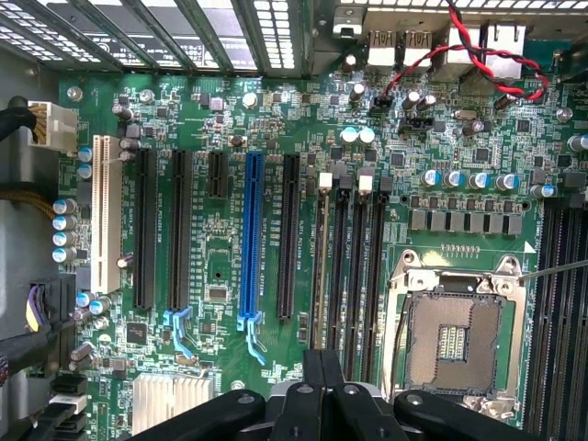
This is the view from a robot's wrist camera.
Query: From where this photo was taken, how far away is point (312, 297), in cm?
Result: about 20.7 cm
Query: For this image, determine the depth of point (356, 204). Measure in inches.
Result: about 7.9 in
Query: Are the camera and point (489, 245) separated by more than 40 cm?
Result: no
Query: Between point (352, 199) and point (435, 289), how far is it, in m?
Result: about 0.069 m
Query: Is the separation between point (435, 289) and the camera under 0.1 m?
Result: no
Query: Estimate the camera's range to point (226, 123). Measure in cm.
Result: about 20.4 cm
